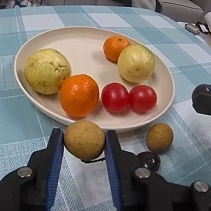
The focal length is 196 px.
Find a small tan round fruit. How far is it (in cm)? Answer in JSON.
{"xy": [84, 140], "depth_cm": 10.9}
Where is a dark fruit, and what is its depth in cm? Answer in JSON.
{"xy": [149, 161], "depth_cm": 14.5}
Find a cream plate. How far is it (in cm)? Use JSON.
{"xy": [89, 38], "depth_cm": 30.7}
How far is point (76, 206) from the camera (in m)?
0.131
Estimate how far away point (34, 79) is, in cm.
18.6
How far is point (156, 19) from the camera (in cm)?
48.8
